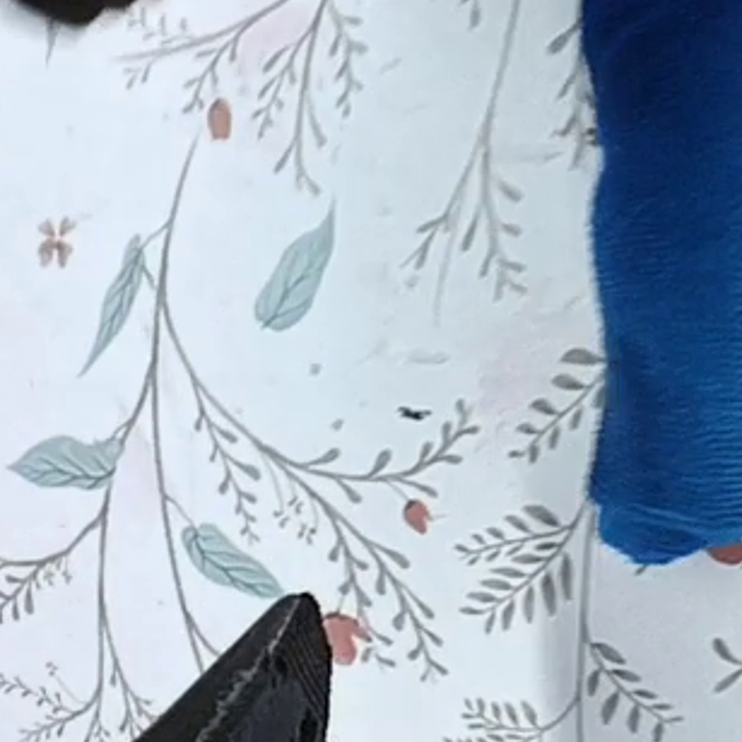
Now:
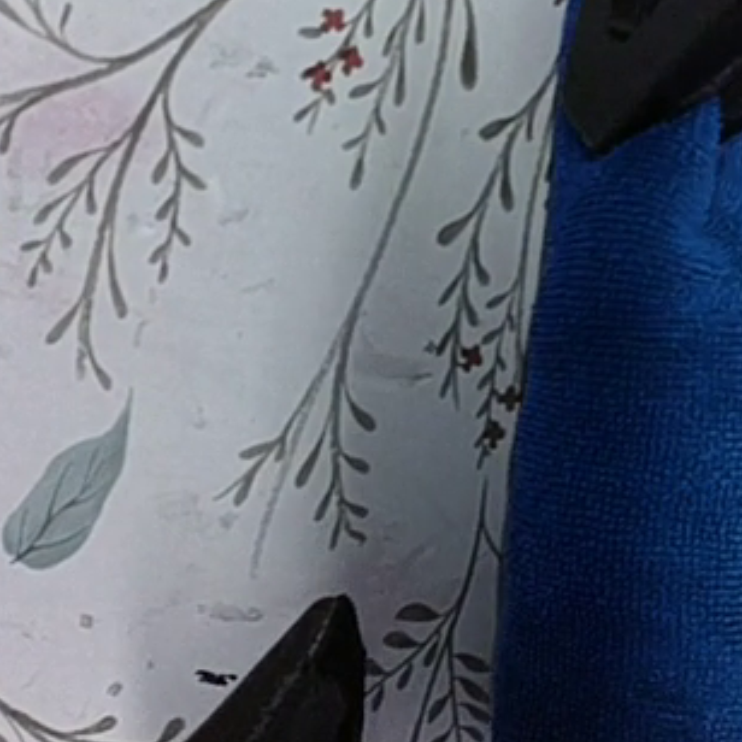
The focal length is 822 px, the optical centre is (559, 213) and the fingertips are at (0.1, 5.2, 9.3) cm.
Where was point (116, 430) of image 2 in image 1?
[326, 223]
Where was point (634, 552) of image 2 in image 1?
[650, 238]
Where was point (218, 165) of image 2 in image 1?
[373, 34]
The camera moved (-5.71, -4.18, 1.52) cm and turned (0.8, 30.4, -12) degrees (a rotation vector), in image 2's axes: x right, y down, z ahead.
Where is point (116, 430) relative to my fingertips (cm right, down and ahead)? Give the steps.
Same point in image 1: (326, 223)
Lens distortion: too large to triangulate
Depth ≈ 9.4 cm
Right of the camera ≈ -5.8 cm
Down from the camera ≈ 2.8 cm
From the fingertips = (right, down, depth) - fingertips = (-5.8, 2.8, 9.4) - (0.1, 5.2, 9.3) = (-5.9, -2.4, 0.1) cm
Between the fingers? no
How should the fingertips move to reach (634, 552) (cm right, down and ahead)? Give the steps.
Same point in image 1: (650, 238)
Lens distortion: noticeable, but triangulation still works here
Without the rotation = (650, 238) rotated by (-0.8, -30.4, 12) degrees = (185, 223)
Disparity in x = 185 - 634 = -449 px
Pixels from centre = 185 - 559 = -374 px
Depth = (focal length * move right - pixels from centre * move ahead) / disparity = (822 * (-5.71) - (-374) * 1.52) / (-449) = (-4693.62 - (-568.48)) / (-449) = -4125.14 / (-449) = 9.2 cm
Right of the camera ≈ 0.9 cm
Down from the camera ≈ 4.0 cm
From the fingertips = (right, down, depth) - fingertips = (0.9, 4.0, 9.2) - (0.1, 5.2, 9.3) = (0.8, -1.2, -0.1) cm
Between the fingers? maybe
